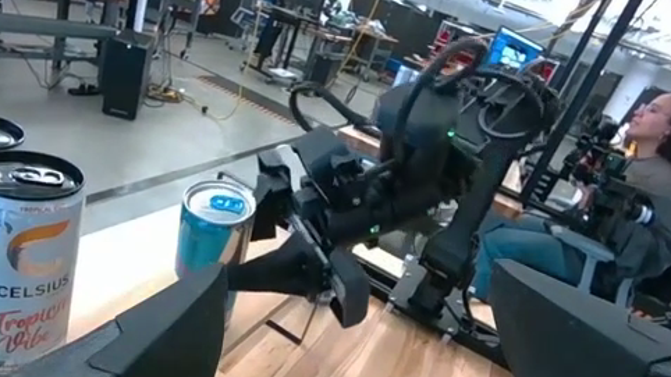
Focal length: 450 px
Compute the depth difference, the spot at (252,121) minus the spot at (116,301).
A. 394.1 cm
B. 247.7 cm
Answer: A
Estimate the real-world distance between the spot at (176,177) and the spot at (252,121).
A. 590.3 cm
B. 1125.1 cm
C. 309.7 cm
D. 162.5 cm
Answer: D
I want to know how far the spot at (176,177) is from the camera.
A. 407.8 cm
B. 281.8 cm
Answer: B
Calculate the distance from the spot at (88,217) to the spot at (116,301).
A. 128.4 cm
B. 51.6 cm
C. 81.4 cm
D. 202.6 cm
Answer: D
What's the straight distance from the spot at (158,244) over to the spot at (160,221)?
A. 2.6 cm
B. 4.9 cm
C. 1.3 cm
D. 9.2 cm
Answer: B
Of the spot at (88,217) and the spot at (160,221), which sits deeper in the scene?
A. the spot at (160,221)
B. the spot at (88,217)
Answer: B
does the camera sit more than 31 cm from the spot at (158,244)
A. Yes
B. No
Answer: A
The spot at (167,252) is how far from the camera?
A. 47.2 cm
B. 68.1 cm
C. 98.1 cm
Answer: A
